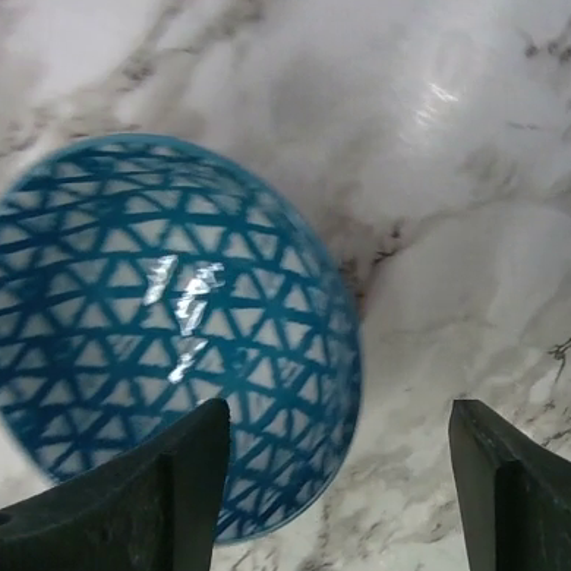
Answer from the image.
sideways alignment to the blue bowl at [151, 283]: Left by 6.6cm.
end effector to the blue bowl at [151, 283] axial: 5.9cm.
